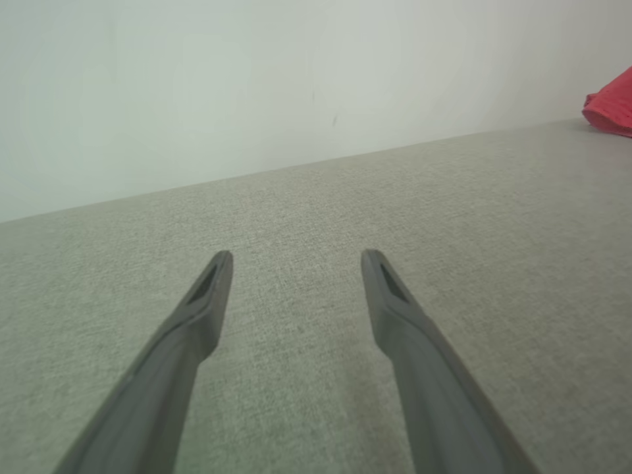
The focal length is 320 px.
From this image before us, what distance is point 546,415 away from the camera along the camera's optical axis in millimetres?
110

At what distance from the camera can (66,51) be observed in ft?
1.15

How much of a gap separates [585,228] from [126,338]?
0.853 ft

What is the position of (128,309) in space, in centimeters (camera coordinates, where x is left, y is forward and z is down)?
(9.5, 15.4, 3.6)

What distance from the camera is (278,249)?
19.2 cm

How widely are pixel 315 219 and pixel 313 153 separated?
31.9 cm

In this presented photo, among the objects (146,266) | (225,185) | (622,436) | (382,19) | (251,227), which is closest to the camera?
(622,436)

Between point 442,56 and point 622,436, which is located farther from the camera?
point 442,56

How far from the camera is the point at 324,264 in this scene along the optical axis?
0.583 ft

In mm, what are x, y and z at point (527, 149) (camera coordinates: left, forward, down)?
(-204, 321, -84)

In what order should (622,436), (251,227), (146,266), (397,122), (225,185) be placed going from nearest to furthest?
(622,436)
(146,266)
(251,227)
(225,185)
(397,122)

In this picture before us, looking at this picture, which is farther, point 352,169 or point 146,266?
point 352,169

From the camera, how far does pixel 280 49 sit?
42.9cm

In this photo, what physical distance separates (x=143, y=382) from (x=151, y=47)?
442mm

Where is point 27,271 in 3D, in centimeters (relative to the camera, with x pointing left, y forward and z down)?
(18.3, 18.6, 2.2)

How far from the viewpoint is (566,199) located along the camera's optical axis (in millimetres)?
229

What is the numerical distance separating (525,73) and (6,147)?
79.6cm

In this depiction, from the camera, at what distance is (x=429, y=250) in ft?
0.60

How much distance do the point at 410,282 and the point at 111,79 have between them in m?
0.43

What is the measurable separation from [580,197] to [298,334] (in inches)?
8.86

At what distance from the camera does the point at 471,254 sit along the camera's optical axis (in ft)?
0.59

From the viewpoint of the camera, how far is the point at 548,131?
373 mm
